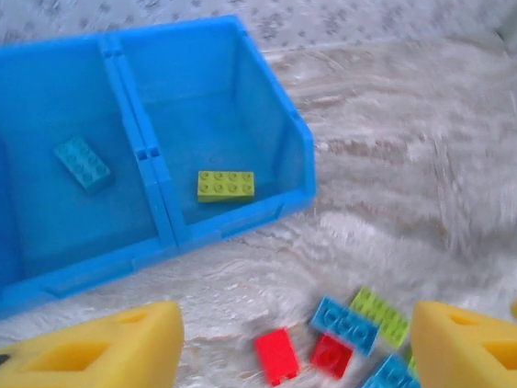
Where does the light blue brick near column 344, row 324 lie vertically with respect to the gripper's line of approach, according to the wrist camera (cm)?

Down by 20.8 cm

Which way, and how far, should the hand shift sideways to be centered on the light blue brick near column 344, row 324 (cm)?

Right by 5.0 cm

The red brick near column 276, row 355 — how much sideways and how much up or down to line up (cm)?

Left by 1.6 cm and down by 20.4 cm

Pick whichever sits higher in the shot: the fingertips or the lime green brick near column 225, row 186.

The lime green brick near column 225, row 186

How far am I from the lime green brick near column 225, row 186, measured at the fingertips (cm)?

33.3 cm

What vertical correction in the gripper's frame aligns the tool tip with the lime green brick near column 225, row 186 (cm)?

Down by 10.7 cm

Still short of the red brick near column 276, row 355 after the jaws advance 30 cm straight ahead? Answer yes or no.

No

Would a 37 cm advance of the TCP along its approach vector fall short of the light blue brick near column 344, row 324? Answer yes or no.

No

